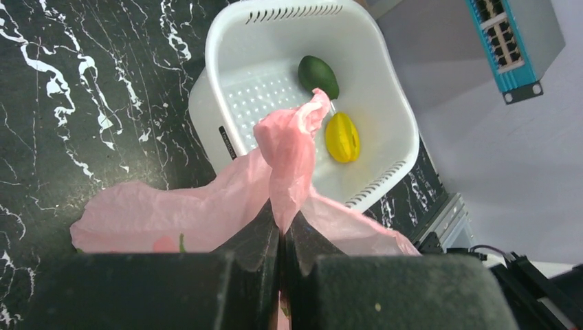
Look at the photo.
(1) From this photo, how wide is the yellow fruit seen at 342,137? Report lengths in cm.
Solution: Best guess: 6.3 cm.
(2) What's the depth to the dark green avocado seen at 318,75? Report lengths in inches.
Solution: Roughly 21.0 in from the viewpoint.
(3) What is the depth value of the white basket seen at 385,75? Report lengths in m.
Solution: 0.515 m from the camera.
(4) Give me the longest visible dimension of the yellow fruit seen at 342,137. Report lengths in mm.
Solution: Looks like 100 mm.
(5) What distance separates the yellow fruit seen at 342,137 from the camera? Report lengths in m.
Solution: 0.552 m, roughly.
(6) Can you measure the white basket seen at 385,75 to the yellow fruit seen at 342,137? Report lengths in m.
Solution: I'd say 0.129 m.
